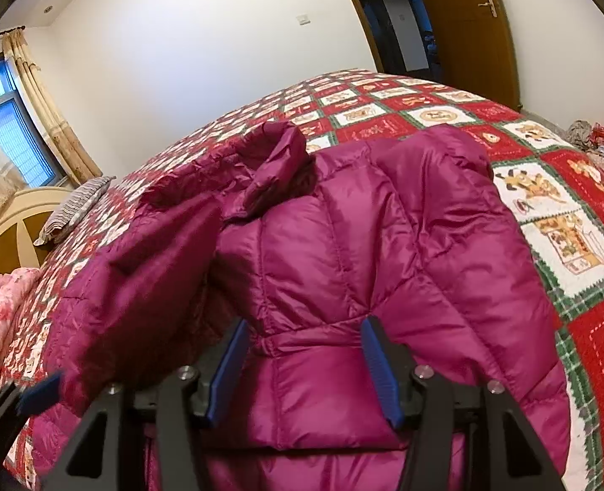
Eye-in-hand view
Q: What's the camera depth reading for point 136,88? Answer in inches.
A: Approx. 49.2 inches
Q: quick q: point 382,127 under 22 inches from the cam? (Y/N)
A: Y
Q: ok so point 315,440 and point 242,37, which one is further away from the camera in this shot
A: Point 242,37
